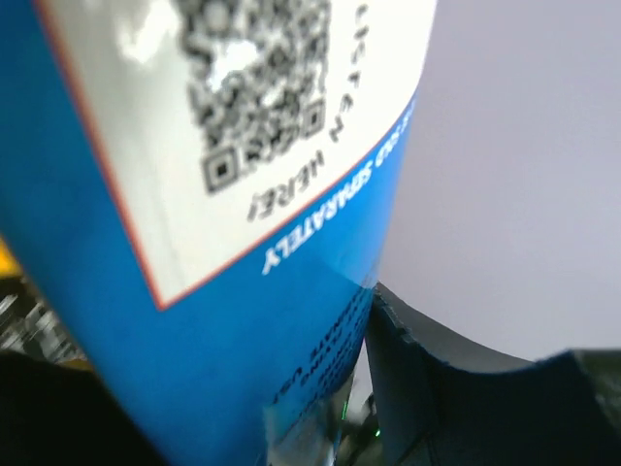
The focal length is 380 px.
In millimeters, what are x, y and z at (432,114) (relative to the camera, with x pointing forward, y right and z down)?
(497, 159, -162)

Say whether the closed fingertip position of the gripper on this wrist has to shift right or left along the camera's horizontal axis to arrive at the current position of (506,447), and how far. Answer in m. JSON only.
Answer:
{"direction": "right", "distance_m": 0.028}

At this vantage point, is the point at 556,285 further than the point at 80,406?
Yes

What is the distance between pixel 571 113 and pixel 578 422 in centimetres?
47.6

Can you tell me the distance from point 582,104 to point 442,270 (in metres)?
0.259

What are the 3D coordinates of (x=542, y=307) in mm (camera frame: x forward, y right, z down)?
(472, 291, 89)

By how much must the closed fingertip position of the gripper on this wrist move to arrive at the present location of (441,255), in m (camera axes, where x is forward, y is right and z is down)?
(0.391, 0.188, 0.008)

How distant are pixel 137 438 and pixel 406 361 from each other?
0.056 metres

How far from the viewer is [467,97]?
0.466m

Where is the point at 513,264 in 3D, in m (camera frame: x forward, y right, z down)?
(0.481, 0.259, 0.036)

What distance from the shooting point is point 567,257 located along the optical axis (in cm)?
44.2

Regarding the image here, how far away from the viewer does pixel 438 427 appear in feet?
0.211

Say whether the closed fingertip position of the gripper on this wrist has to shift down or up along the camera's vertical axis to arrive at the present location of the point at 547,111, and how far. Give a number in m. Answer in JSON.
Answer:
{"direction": "up", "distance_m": 0.160}

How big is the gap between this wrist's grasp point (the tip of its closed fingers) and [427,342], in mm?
72

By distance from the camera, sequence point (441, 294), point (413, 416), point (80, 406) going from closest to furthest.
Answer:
1. point (80, 406)
2. point (413, 416)
3. point (441, 294)

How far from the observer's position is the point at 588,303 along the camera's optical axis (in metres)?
0.441

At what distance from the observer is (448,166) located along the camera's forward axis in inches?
19.79

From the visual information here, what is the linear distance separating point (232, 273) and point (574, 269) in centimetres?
50.3

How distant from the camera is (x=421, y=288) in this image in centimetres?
57.1

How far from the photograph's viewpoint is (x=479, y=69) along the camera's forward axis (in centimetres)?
45.0

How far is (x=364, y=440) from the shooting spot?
1.241 ft

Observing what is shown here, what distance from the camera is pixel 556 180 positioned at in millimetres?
430

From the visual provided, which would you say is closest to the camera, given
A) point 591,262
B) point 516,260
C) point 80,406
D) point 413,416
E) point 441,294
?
point 80,406

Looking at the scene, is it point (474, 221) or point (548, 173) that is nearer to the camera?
point (548, 173)

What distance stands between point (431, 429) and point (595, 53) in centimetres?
47.2

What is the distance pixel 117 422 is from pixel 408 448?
61mm
